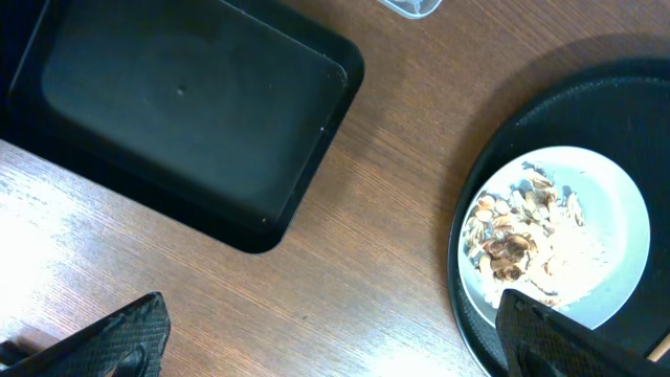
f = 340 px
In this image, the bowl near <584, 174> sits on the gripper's right.
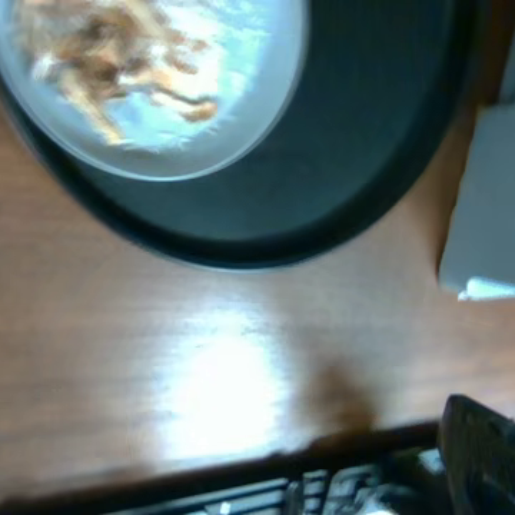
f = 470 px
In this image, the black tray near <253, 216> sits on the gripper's right.
